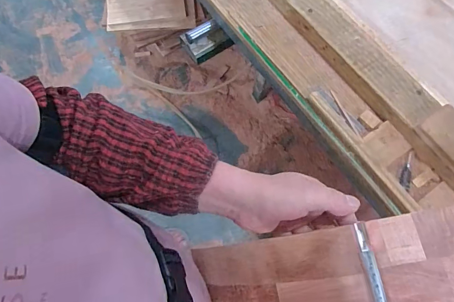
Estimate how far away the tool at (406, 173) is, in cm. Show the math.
Edge pixels: (409, 151), (407, 191)
Physical span across the view ≈ 7.1 cm
Span in pixels = √((409 - 407)² + (191 - 151)²) = 40 px
Focal length ≈ 350 px
Depth = focal length × physical span / span in pixels = 350 × 7.1 / 40 = 62.1 cm
